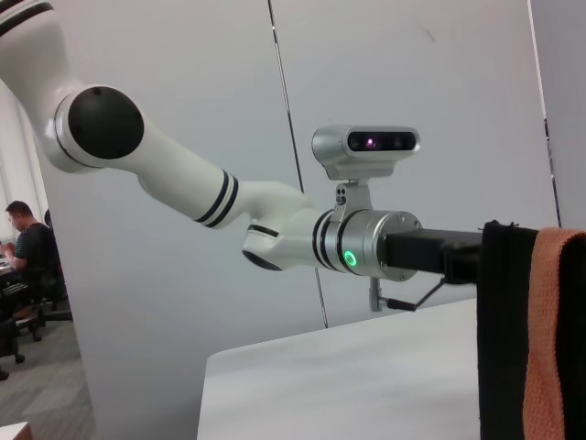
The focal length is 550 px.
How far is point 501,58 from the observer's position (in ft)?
2.981

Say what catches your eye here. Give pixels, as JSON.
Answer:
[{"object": "strap", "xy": [553, 330]}]

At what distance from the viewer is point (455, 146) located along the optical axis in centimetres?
91.3

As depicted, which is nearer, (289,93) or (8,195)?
(289,93)

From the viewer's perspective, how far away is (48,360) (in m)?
3.611

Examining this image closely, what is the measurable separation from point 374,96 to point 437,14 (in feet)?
0.536

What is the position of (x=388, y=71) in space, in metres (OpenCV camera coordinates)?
(0.144, -0.239, 0.893)

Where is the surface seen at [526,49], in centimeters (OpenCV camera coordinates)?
(36.9, -27.8, 91.1)

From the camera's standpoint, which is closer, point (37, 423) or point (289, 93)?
point (289, 93)

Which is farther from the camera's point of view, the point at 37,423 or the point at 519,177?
the point at 37,423

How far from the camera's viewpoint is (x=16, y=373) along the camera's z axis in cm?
345.1

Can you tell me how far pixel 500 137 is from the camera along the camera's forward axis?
919 millimetres

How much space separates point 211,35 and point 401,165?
1.196 ft

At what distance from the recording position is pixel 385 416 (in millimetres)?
558

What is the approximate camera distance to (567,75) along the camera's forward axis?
86.0 cm

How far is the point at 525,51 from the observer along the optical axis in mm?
911

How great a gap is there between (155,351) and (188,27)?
51.5cm

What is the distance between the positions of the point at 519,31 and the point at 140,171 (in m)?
0.689
